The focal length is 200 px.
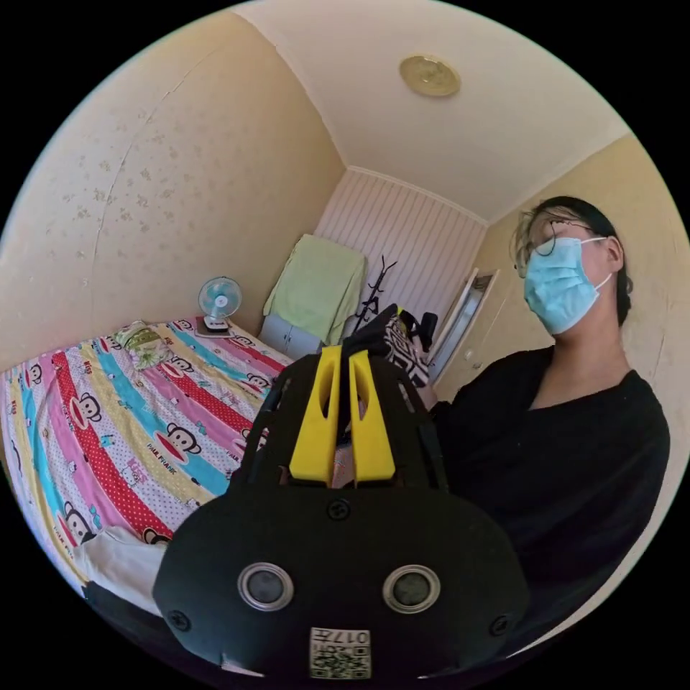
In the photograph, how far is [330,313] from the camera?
2285 millimetres

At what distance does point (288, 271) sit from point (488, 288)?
2.167 m

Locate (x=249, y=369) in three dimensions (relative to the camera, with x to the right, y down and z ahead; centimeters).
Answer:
(-65.1, 11.7, 126.8)

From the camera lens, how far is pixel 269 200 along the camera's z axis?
151.1 cm

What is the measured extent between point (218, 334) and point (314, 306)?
1.143 metres

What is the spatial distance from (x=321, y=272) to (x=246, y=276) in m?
0.855

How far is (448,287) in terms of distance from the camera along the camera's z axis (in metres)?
2.253

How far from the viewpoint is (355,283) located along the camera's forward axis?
227.0 cm

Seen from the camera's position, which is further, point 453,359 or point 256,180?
point 453,359

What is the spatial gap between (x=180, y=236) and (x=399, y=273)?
2247mm

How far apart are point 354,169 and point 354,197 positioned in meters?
0.517

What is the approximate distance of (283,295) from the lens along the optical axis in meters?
2.338

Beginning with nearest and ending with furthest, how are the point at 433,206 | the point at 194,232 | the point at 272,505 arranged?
1. the point at 272,505
2. the point at 194,232
3. the point at 433,206

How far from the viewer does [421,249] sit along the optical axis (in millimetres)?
2211

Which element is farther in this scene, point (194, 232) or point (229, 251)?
point (229, 251)

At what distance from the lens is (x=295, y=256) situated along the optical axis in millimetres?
2283

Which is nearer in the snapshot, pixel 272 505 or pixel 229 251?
pixel 272 505

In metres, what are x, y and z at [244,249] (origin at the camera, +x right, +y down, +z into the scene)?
(-0.958, -0.950, 1.607)

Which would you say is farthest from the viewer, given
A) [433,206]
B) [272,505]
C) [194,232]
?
[433,206]

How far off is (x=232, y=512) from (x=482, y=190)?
2641 mm

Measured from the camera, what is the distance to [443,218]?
206.3cm

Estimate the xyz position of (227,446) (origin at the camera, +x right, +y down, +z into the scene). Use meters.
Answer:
(-0.515, 0.405, 0.730)

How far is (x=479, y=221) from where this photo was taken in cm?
195.5
